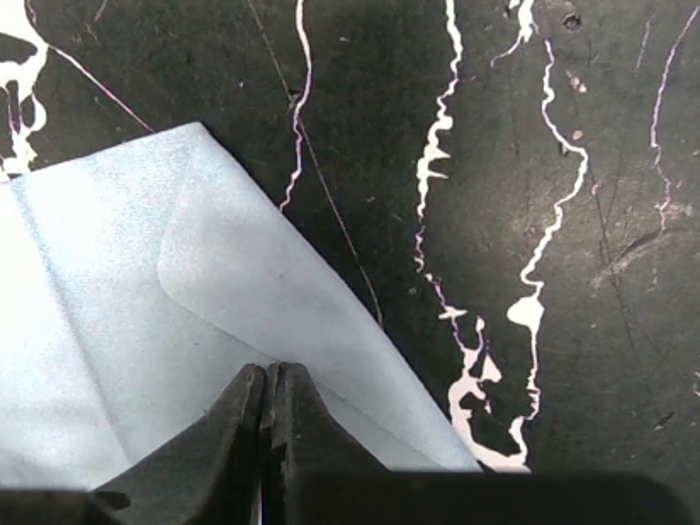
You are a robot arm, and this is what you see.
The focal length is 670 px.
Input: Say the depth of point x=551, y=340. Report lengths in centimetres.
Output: 14.2 cm
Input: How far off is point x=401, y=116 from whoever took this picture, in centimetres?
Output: 12.8 cm
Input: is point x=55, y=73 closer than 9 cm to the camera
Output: No
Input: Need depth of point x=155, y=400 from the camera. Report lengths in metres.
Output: 0.156 m
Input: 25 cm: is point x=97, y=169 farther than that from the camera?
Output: No
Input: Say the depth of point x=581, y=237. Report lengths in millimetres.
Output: 134 mm
